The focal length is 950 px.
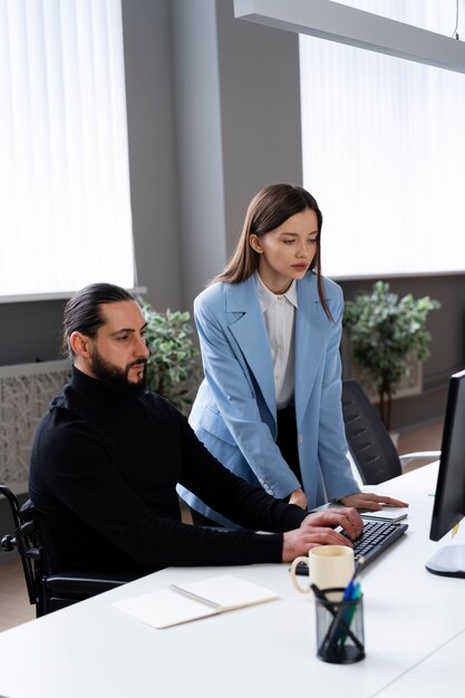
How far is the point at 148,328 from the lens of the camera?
4754mm

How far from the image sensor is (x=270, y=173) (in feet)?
19.3

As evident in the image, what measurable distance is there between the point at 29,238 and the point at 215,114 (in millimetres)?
1430

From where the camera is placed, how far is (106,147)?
511 cm

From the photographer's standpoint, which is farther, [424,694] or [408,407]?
[408,407]

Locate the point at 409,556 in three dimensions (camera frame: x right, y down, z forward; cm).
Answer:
(39, 46, 208)

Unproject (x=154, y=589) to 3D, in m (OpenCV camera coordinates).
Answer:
(-0.16, 0.48, 1.91)

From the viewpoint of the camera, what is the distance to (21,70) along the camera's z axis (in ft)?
15.1

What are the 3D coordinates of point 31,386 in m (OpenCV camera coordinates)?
(-0.99, 0.18, 4.67)

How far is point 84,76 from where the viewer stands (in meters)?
4.95

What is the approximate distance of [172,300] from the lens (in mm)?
5691

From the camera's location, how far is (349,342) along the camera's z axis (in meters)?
6.80

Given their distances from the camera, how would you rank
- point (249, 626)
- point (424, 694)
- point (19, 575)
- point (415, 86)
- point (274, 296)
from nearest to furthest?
point (424, 694), point (249, 626), point (274, 296), point (19, 575), point (415, 86)

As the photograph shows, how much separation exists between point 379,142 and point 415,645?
621cm

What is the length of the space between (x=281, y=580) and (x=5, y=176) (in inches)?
125

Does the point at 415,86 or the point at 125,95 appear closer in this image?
the point at 125,95

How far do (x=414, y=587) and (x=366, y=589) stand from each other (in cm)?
10

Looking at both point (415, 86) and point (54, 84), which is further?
point (415, 86)

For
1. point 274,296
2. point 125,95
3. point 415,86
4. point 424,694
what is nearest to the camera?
point 424,694

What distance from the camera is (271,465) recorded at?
2.54 metres

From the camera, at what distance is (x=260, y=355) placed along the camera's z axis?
2.67 meters

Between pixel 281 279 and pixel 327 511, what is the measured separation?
783mm

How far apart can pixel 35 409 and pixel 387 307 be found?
2.94 m
